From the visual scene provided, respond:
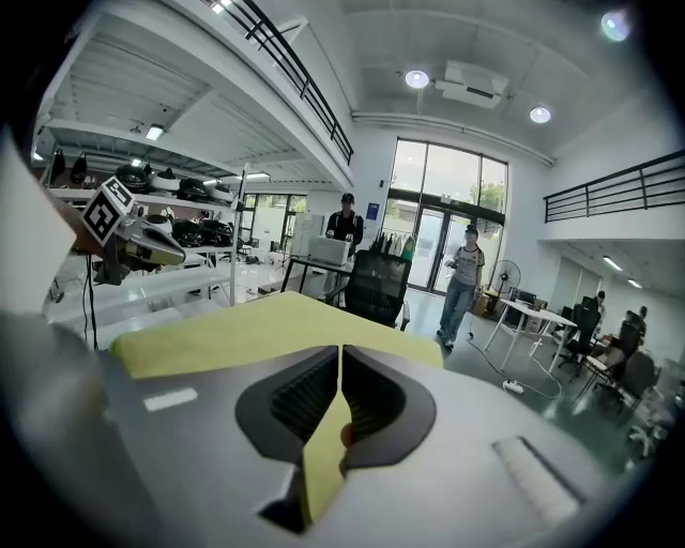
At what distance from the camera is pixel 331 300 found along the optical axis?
1.097 metres

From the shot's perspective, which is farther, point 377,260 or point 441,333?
point 441,333

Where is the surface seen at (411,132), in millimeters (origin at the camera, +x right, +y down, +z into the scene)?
(1933, -3822, 3583)

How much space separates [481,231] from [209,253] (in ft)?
19.129

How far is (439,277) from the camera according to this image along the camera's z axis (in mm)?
4011

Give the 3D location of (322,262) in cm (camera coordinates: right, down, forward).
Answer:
(-21.7, -5.5, 174.0)

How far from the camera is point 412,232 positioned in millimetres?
4053

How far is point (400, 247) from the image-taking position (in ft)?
13.002

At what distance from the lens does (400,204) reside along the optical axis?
4070 mm

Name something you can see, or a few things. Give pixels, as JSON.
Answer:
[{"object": "tablecloth", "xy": [320, 455]}]

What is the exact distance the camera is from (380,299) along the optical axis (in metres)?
1.295

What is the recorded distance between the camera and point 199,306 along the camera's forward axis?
166.0 cm

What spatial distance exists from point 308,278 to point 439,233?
3534 millimetres

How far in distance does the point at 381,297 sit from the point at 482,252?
5.284ft

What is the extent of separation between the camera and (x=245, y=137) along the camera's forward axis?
7.036ft

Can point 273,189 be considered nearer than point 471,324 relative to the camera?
No

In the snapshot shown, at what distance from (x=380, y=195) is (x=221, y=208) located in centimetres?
374.2

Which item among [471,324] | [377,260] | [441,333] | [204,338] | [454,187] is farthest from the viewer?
[454,187]
